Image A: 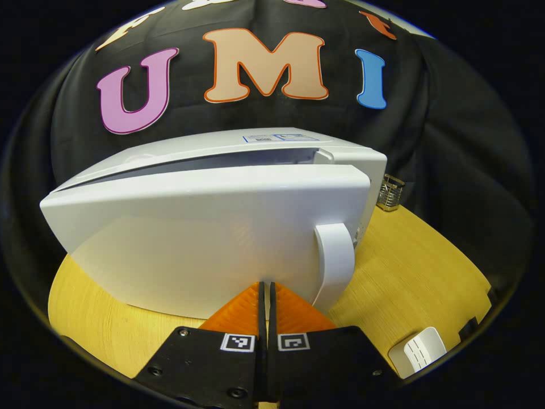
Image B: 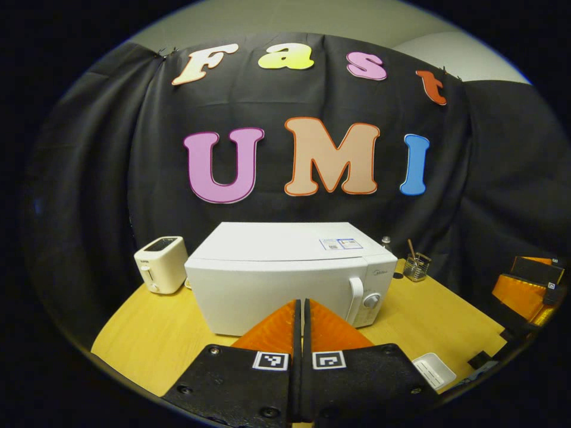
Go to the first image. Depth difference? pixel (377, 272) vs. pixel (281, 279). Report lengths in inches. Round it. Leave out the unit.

5

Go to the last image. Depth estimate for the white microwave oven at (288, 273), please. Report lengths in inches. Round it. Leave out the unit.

12

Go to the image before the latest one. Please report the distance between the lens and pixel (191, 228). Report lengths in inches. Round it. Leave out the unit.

4

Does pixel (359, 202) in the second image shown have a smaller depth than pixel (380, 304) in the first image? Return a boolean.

false

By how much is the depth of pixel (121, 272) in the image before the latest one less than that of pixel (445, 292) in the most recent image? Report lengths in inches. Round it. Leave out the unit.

12

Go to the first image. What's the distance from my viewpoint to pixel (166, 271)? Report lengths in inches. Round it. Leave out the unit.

5

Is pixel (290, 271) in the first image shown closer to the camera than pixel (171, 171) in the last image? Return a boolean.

true

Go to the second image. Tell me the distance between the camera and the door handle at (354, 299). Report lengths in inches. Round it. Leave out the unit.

11

